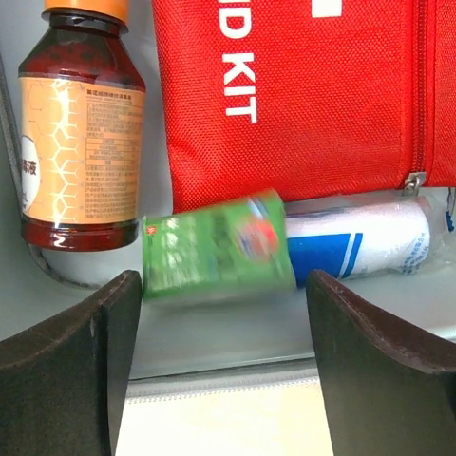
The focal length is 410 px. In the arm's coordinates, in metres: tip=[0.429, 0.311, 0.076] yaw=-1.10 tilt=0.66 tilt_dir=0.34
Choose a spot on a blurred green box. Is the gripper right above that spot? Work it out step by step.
Blurred green box: at (216, 245)
Spot straight below the gripper: (223, 276)
Error right in the image: about -0.003 m
Error up in the image: about 0.010 m
Image right, in the arm's axes = (cos(yaw), sin(yaw)) = (cos(-1.10), sin(-1.10)) = (0.454, -0.891)
Image up, in the arm's axes = (-sin(yaw), cos(yaw)) = (0.891, 0.454)
Move = error right * image right + error up * image up = -0.003 * (0.454, -0.891) + 0.010 * (0.891, 0.454) = (0.008, 0.007) m
Goal = tip + move = (0.429, 0.311) + (0.008, 0.007) = (0.437, 0.318) m
Length of the move = sqrt(0.008^2 + 0.007^2) = 0.011 m
Lined up (within 0.02 m)? 0.011 < 0.02, so yes
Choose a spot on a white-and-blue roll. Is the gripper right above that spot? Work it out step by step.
White-and-blue roll: at (359, 241)
Spot straight below the gripper: (223, 276)
Error right in the image: about 0.059 m
Error up in the image: about 0.007 m
Image right, in the arm's axes = (cos(yaw), sin(yaw)) = (cos(-1.10), sin(-1.10)) = (0.454, -0.891)
Image up, in the arm's axes = (-sin(yaw), cos(yaw)) = (0.891, 0.454)
Move = error right * image right + error up * image up = 0.059 * (0.454, -0.891) + 0.007 * (0.891, 0.454) = (0.033, -0.049) m
Goal = tip + move = (0.429, 0.311) + (0.033, -0.049) = (0.462, 0.262) m
Length of the move = sqrt(0.033^2 + (-0.049)^2) = 0.059 m
Lined up (within 0.02 m)? 0.059 >= 0.02, so no
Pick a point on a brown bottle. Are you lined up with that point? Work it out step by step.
Brown bottle: at (81, 142)
Spot straight below the gripper: (223, 276)
Error right in the image: about -0.048 m
Error up in the image: about 0.047 m
Image right, in the arm's axes = (cos(yaw), sin(yaw)) = (cos(-1.10), sin(-1.10)) = (0.454, -0.891)
Image up, in the arm's axes = (-sin(yaw), cos(yaw)) = (0.891, 0.454)
Move = error right * image right + error up * image up = -0.048 * (0.454, -0.891) + 0.047 * (0.891, 0.454) = (0.020, 0.064) m
Goal = tip + move = (0.429, 0.311) + (0.020, 0.064) = (0.449, 0.375) m
Length of the move = sqrt(0.020^2 + 0.064^2) = 0.067 m
Lined up (within 0.02 m)? 0.067 >= 0.02, so no
